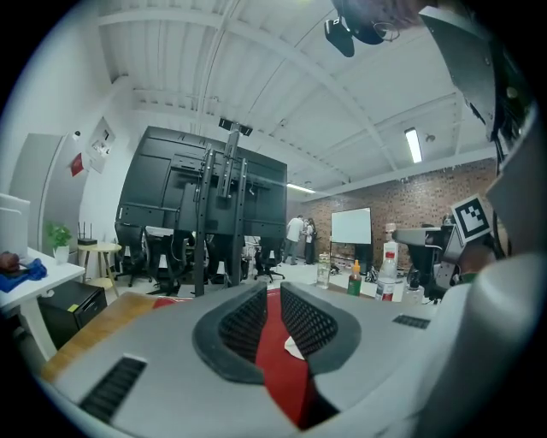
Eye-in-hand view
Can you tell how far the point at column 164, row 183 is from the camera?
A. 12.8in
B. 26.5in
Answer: B. 26.5in
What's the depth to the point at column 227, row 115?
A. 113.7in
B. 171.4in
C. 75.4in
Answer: C. 75.4in
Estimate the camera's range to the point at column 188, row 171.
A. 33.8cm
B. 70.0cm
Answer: B. 70.0cm
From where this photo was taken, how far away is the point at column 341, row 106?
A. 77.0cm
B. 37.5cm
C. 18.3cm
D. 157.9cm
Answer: D. 157.9cm
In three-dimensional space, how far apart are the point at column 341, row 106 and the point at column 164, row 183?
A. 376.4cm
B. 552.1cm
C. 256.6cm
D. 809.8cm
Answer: C. 256.6cm
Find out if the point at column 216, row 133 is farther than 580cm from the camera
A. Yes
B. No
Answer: B. No
